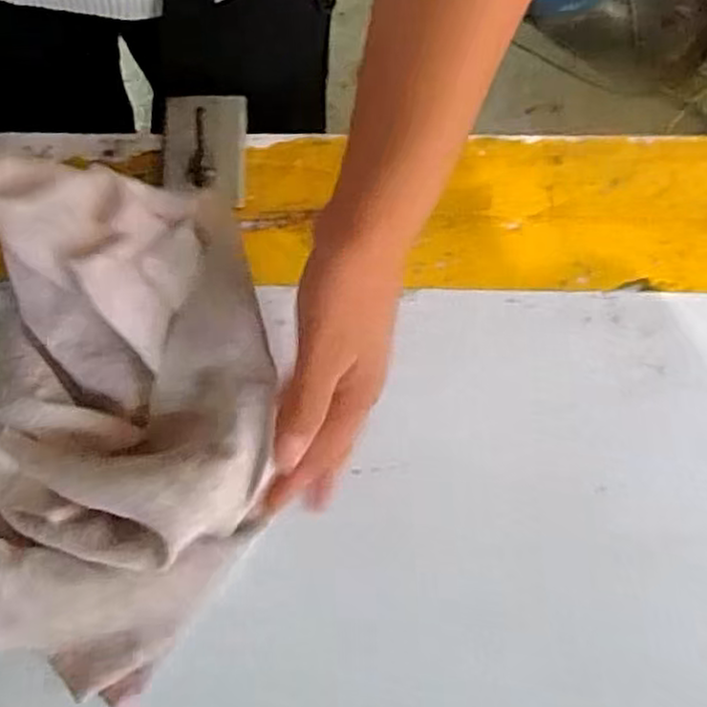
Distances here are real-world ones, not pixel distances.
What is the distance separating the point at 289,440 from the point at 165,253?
0.377 ft

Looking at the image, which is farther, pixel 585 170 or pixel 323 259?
pixel 585 170

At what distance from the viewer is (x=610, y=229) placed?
48.5 cm

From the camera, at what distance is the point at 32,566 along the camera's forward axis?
0.377 meters

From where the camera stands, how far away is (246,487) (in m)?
0.376

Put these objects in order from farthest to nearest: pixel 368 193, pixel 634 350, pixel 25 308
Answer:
pixel 634 350 > pixel 25 308 > pixel 368 193

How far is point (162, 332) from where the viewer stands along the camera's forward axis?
0.371m

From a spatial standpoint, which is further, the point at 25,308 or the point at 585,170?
the point at 585,170

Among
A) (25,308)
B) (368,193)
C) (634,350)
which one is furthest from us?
(634,350)

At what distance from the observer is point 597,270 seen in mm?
479

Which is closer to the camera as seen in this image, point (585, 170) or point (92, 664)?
point (92, 664)

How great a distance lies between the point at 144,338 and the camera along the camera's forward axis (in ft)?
1.206

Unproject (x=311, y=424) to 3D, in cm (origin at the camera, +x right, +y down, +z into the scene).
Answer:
(-2.0, 2.9, 32.5)

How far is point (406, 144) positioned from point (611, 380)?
239 millimetres

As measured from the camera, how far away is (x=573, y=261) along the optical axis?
479mm

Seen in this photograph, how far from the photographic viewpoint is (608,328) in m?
0.475

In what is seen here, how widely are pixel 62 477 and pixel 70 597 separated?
6.0 cm

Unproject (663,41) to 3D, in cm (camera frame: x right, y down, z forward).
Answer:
(56.8, -58.1, 132.6)

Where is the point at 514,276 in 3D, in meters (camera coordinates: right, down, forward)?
(0.100, -0.052, 0.471)

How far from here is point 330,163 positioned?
477 mm

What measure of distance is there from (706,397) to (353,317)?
0.263 meters

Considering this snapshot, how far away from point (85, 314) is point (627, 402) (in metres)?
0.332

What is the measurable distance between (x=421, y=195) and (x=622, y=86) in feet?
3.936
